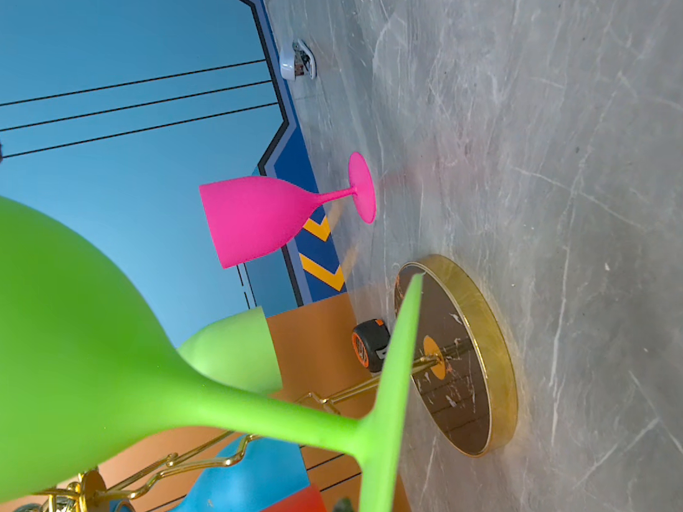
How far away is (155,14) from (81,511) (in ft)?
2.298

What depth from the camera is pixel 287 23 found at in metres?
0.596

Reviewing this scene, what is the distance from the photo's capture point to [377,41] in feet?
1.136

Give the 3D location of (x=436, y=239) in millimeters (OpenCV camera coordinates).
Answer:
(75, -12, 330)

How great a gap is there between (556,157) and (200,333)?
330 millimetres

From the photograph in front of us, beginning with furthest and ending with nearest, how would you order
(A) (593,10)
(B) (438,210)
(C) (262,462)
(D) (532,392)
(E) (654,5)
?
(C) (262,462) → (B) (438,210) → (D) (532,392) → (A) (593,10) → (E) (654,5)

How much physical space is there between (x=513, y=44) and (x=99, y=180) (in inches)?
25.50

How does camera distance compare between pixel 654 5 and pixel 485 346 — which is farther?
pixel 485 346

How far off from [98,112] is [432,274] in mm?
620

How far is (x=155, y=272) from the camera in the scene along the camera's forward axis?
0.665m

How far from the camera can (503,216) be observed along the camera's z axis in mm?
243

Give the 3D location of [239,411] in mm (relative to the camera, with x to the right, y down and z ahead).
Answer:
(-25, 36, 101)

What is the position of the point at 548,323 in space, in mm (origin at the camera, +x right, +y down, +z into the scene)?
(115, 35, 225)

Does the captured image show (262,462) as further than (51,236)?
Yes

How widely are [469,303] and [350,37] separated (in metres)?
0.259

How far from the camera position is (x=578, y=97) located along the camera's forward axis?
0.176 metres

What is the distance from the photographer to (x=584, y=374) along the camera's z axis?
0.681ft

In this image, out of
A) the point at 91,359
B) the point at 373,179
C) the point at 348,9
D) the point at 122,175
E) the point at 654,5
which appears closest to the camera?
the point at 91,359

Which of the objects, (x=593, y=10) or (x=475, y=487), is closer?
(x=593, y=10)

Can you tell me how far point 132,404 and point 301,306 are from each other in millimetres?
600

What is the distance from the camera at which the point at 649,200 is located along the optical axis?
155mm

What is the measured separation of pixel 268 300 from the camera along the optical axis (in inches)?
27.18

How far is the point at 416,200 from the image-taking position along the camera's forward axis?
0.346 m
